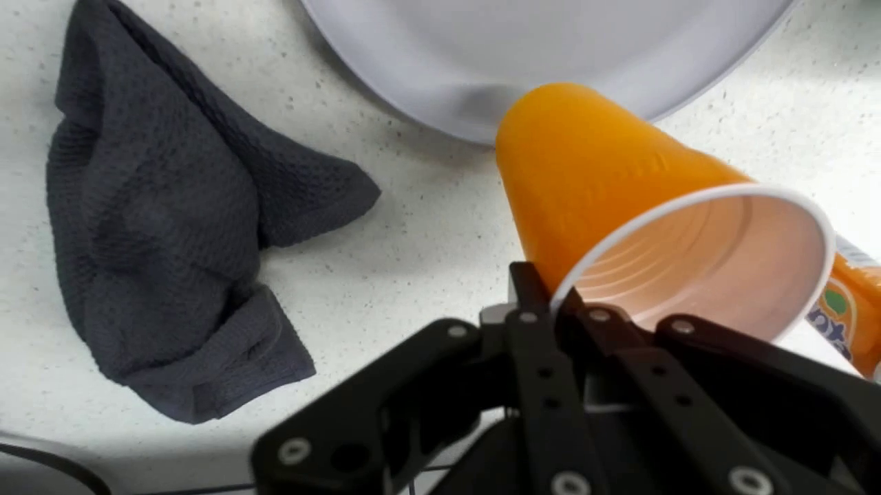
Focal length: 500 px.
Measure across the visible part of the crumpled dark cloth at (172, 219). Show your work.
True span: about 14.3 cm
Endpoints: (86, 344), (247, 113)
Span in the image = sqrt((247 - 86)^2 + (344 - 113)^2) = 282 px
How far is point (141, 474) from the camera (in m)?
0.42
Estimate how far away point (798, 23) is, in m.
0.28
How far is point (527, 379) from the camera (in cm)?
9.4
